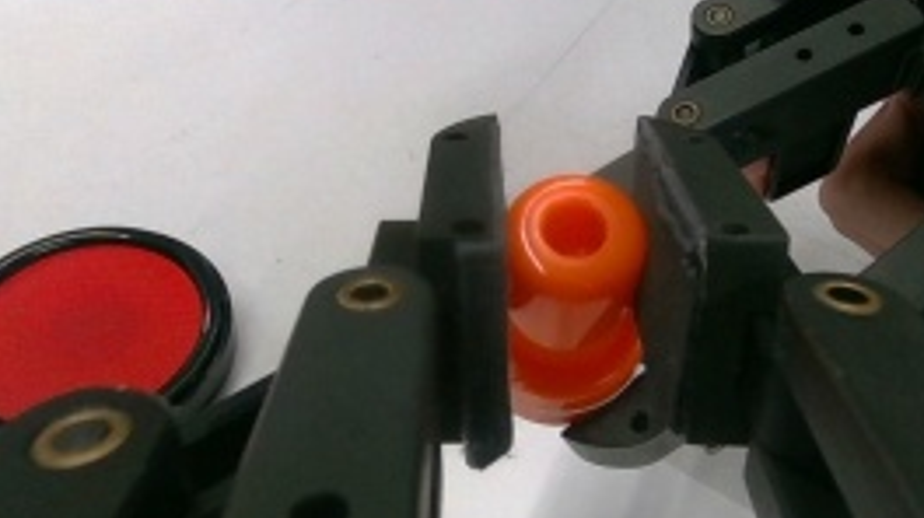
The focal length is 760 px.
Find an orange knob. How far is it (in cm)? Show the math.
Position in the image: (579, 236)
Edge pixels: (577, 176), (577, 414)
Apparent span = 414 − 176 = 238 px
Actual span ≈ 3.3 cm
Distance from the camera = focal length × actual span ÷ apparent span = 760 × 3.3 ÷ 238 = 10.5 cm
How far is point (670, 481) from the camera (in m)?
0.20
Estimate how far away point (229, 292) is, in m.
0.22
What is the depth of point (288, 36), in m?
0.30
